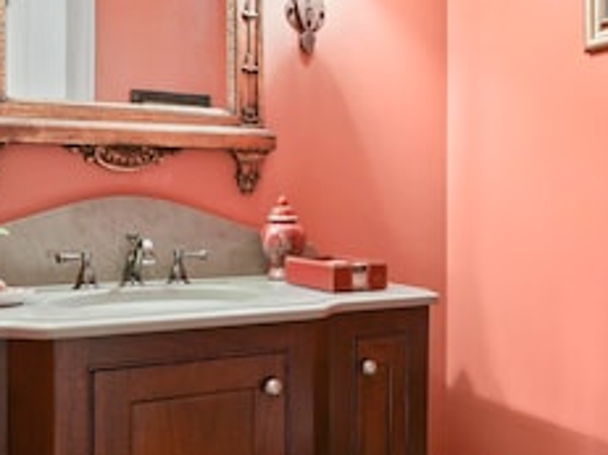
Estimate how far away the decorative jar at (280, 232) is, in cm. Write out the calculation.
Edge pixels: (278, 198), (282, 277)
Physical span ≈ 20.3 cm
Span in the image = √((282 - 278)² + (277 - 198)²) = 79 px
Focal length ≈ 790 px
Distance from the camera = focal length · physical span / span in the image = 790 · 20.3 / 79 = 203.0 cm
